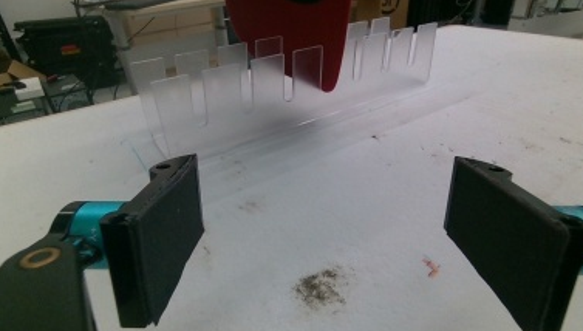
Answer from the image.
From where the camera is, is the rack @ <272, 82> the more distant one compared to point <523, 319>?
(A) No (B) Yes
(B) Yes
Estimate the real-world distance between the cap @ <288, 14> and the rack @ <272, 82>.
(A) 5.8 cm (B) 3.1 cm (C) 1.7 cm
(A) 5.8 cm
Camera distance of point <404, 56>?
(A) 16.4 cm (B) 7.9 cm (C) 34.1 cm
(C) 34.1 cm
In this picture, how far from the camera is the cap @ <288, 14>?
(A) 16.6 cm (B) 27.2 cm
(B) 27.2 cm
